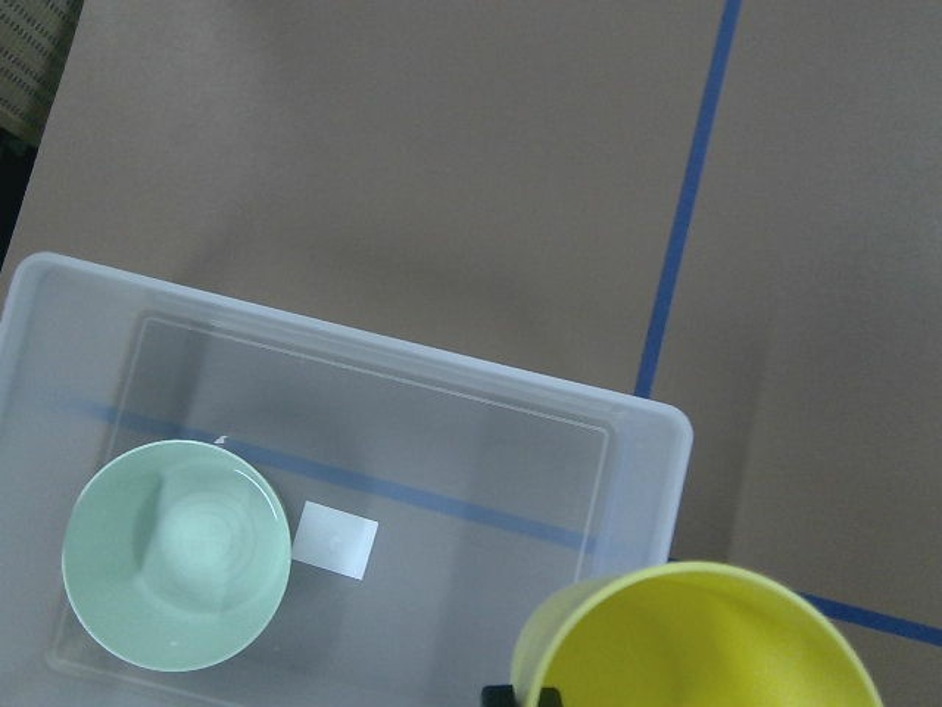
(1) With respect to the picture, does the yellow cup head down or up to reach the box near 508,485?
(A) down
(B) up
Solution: (B)
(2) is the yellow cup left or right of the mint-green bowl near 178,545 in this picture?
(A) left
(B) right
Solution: (B)
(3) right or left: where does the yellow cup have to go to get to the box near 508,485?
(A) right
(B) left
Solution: (B)
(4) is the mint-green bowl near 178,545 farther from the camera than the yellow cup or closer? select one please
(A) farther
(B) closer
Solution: (A)
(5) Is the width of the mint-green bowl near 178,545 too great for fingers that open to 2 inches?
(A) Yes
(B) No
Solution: (A)
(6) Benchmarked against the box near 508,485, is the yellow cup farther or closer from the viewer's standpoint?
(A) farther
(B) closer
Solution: (B)
